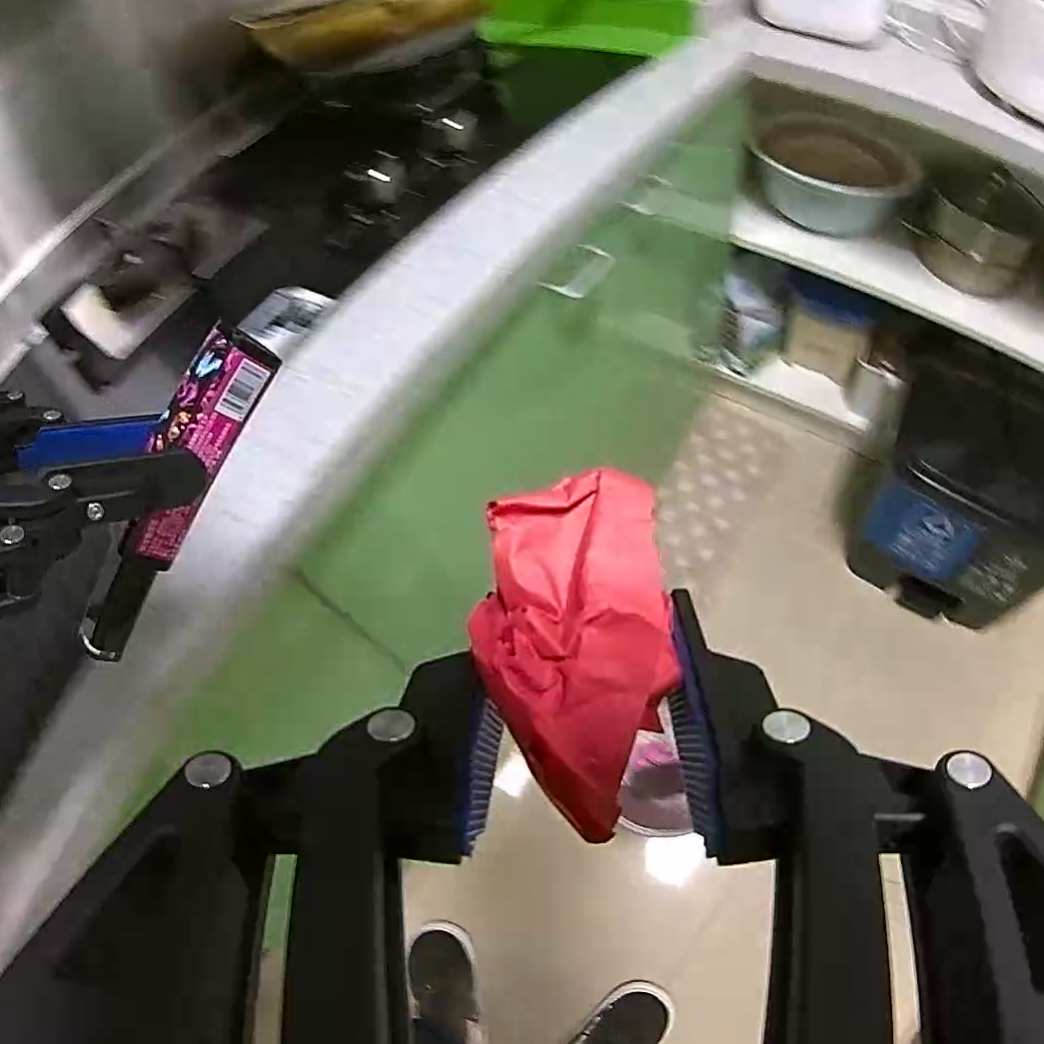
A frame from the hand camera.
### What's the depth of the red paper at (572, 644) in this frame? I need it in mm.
92 mm.

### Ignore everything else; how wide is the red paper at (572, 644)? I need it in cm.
3.1 cm.

